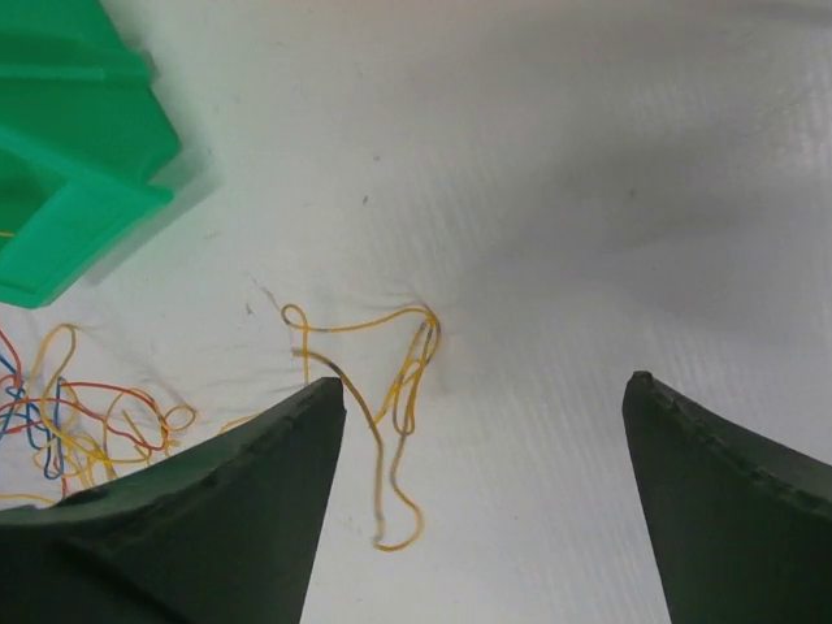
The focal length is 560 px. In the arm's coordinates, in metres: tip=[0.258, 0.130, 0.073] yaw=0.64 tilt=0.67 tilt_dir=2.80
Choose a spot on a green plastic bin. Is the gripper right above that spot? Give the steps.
Green plastic bin: at (56, 137)
Going straight down, the gripper lands at: (544, 310)
Error right in the picture ≈ -0.155 m
Error up in the picture ≈ 0.059 m
Picture right, in the arm's axes = (cos(yaw), sin(yaw)) = (cos(0.64), sin(0.64)) = (0.802, 0.597)
Picture up, in the arm's axes = (-sin(yaw), cos(yaw)) = (-0.597, 0.802)
Move = error right × picture right + error up × picture up = -0.155 × (0.802, 0.597) + 0.059 × (-0.597, 0.802) = (-0.160, -0.045) m
Goal = tip + move = (0.258, 0.130) + (-0.160, -0.045) = (0.098, 0.085) m
Distance to move = √((-0.160)² + (-0.045)²) = 0.166 m
Lined up (within 0.02 m)? 0.166 ≥ 0.02, so no
